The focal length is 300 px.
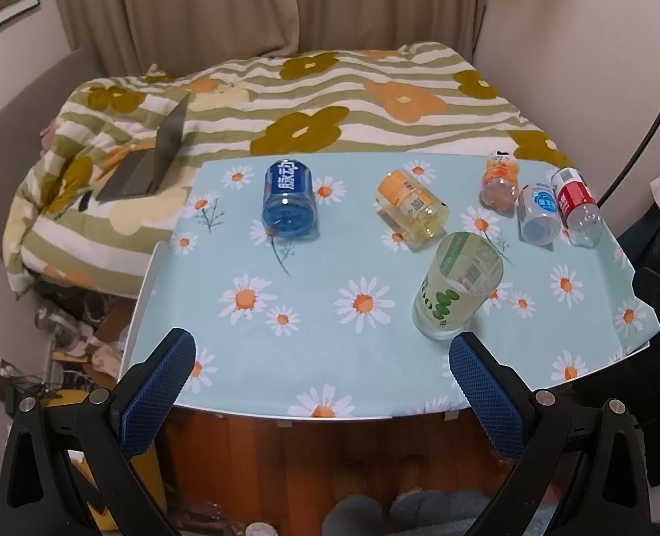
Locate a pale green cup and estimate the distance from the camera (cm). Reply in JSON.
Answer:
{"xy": [456, 287], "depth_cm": 22.5}

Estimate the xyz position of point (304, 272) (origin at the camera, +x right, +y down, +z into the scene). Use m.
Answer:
(-0.030, 0.005, 0.357)

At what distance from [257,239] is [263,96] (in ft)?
2.804

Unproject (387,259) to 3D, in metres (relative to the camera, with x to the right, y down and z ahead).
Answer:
(0.069, -0.010, 0.361)

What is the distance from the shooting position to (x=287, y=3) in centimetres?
94.8

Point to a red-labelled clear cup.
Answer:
(576,206)

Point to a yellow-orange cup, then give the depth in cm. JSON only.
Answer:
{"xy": [412, 208], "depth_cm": 33.6}

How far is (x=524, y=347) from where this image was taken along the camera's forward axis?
28.8 centimetres

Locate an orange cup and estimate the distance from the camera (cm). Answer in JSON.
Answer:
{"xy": [500, 182], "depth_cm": 35.9}

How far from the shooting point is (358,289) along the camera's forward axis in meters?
0.342

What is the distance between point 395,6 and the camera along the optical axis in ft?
3.645

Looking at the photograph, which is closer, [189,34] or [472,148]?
[472,148]

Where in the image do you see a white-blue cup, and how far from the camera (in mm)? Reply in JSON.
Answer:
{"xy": [540, 213], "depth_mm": 324}

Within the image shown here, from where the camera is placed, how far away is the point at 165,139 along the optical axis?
2.234ft

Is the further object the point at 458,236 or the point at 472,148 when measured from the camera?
the point at 472,148

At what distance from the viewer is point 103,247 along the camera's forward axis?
0.660 metres

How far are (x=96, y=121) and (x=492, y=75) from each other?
70.16 inches

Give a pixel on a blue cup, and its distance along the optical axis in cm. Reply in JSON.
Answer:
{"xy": [290, 201], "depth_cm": 34.0}

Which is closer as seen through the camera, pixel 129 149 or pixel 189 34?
pixel 129 149

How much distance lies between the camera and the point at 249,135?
0.837 metres

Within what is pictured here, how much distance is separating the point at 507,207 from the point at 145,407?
1.512ft

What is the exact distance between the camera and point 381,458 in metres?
0.843

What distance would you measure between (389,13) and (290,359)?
167.3 centimetres
